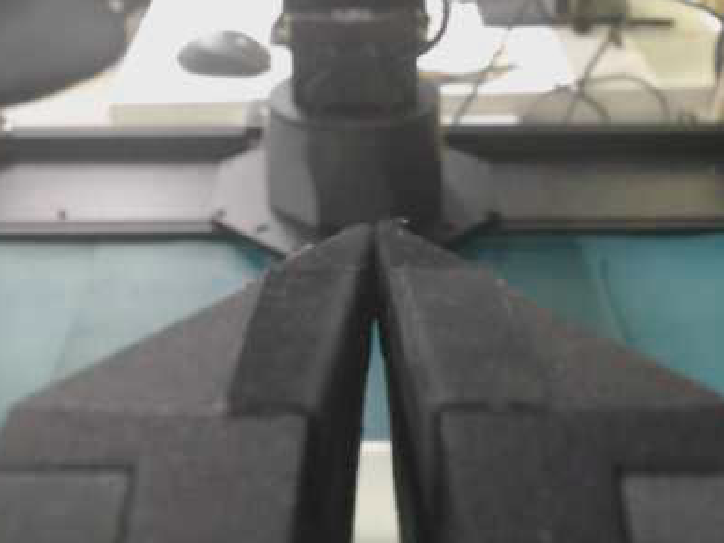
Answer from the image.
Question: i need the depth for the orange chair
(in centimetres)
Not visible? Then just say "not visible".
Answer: not visible

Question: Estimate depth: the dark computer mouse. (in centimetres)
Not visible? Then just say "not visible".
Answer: 129.2 cm

